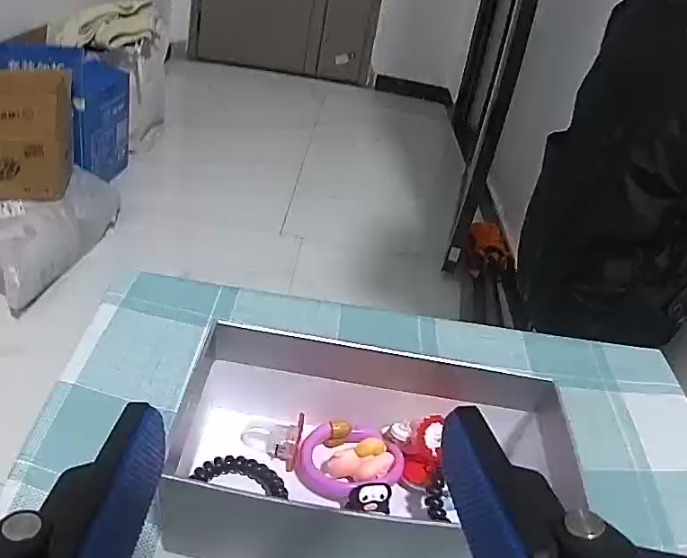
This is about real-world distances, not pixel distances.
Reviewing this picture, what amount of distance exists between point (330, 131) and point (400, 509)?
1.742 metres

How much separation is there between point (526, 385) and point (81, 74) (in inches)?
45.02

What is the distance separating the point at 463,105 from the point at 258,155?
3.320 ft

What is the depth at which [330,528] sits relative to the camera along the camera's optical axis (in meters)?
0.196

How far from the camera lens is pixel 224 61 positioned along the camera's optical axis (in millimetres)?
2401

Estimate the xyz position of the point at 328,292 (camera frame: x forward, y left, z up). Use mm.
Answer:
(1126, 30, -27)

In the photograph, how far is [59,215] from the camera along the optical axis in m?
0.966

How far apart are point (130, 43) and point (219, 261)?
635 millimetres

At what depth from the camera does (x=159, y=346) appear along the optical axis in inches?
12.80

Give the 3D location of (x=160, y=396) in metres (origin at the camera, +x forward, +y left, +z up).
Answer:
(0.294, 0.102, -0.066)

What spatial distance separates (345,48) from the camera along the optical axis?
92.33 inches

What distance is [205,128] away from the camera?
67.93 inches

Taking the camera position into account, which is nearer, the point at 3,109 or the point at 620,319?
the point at 620,319

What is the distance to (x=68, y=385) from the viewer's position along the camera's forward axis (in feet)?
0.921

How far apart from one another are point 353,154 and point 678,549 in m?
1.605

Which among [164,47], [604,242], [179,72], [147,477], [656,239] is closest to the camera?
[147,477]

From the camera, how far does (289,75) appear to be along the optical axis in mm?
2388

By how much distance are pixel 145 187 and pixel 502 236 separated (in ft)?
2.948

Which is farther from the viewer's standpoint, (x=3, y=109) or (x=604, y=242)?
(x=3, y=109)

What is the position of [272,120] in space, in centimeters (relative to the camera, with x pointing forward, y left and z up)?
(188.1, 24.2, 55.6)

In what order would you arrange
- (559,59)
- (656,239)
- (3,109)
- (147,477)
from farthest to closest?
(559,59) > (3,109) > (656,239) > (147,477)

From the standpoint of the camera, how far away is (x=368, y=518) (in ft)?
0.625

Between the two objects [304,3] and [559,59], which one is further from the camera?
[304,3]
